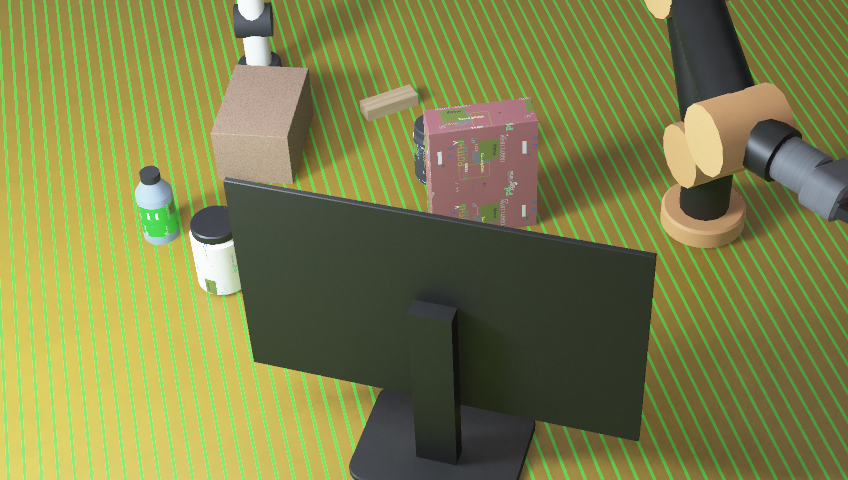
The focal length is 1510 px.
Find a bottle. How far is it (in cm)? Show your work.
Position in the image: (156, 207)
Edges: (138, 209), (174, 201)
Apparent size = √((174 − 138)² + (209 − 201)²) = 37 px
True size ≈ 5.5 cm
Depth = focal length × true size ÷ apparent size = 1510 × 5.5 ÷ 37 = 224.5 cm
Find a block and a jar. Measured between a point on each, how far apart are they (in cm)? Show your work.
Block: at (388, 102), depth ≈ 251.6 cm
Jar: at (214, 251), depth ≈ 216.3 cm
Gap across the image ≈ 34.3 cm
Depth gap = 251.6 − 216.3 = 35.3 cm
Distance = √(gap across the image² + depth gap²) = √(34.3² + 35.3²) = 49.2 cm
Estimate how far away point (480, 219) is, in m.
2.290
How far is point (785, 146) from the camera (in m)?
1.859
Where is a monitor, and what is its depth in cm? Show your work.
Position in the image: (444, 326)
Edges: (247, 320), (643, 390)
Apparent size = √((643 − 247)² + (390 − 320)²) = 402 px
True size ≈ 51.1 cm
Depth = focal length × true size ÷ apparent size = 1510 × 51.1 ÷ 402 = 191.9 cm
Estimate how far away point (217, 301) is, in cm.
222.3
